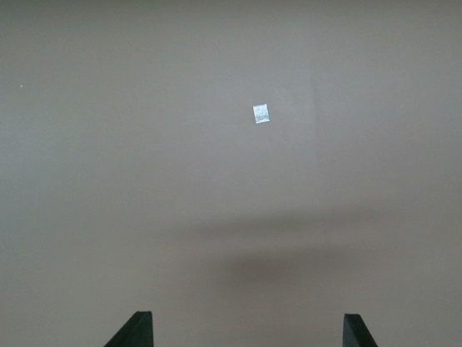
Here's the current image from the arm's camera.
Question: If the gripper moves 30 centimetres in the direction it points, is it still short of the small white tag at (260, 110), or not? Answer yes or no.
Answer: Yes

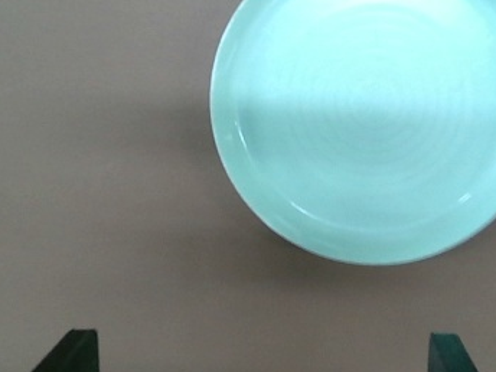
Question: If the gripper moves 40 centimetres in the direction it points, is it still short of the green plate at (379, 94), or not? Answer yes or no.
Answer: No

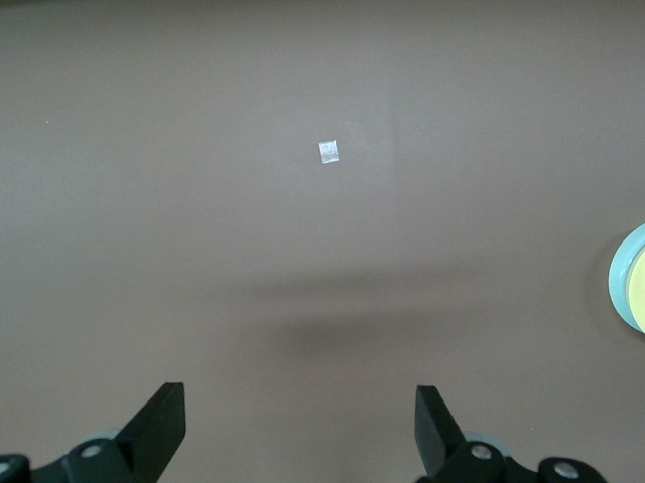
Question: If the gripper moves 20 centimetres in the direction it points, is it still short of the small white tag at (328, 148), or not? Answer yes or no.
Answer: Yes

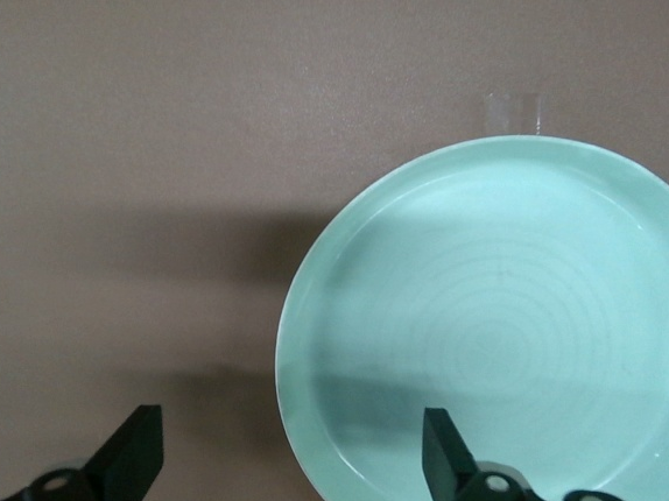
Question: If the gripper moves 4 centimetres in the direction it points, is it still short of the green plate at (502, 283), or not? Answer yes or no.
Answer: No

